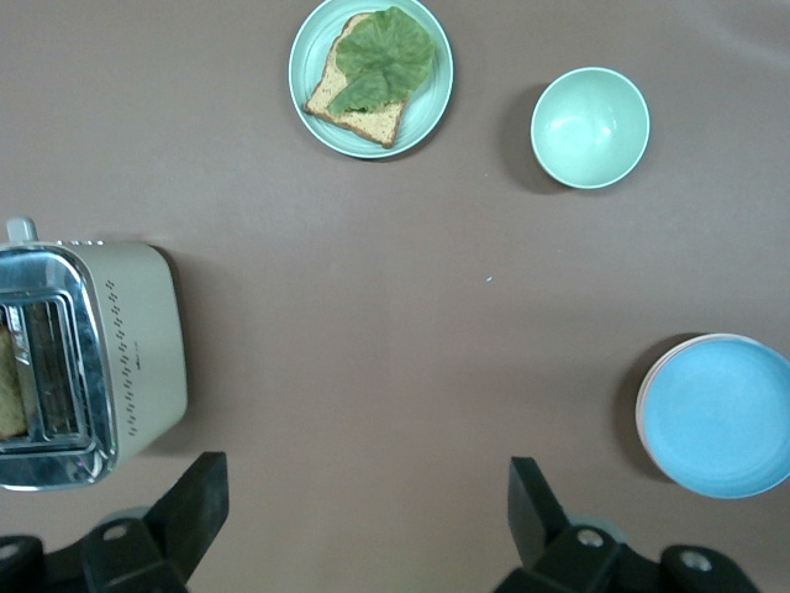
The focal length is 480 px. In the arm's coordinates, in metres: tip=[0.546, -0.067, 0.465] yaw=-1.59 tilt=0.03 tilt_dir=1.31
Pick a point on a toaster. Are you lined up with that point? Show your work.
Toaster: pixel (91, 342)
Where the gripper would land: (402, 320)
Error right in the picture ≈ -0.301 m
Error up in the picture ≈ 0.003 m
Picture right, in the arm's axes = (cos(yaw), sin(yaw)) = (cos(-1.59), sin(-1.59)) = (-0.019, -1.000)
Picture up, in the arm's axes = (-sin(yaw), cos(yaw)) = (1.000, -0.019)
Move = error right × picture right + error up × picture up = -0.301 × (-0.019, -1.000) + 0.003 × (1.000, -0.019) = (0.009, 0.301) m
New position = tip + move = (0.546, -0.067) + (0.009, 0.301) = (0.555, 0.234) m
Distance to move = √(0.009² + 0.301²) = 0.301 m
Lined up (within 0.02 m)? 0.301 ≥ 0.02, so no
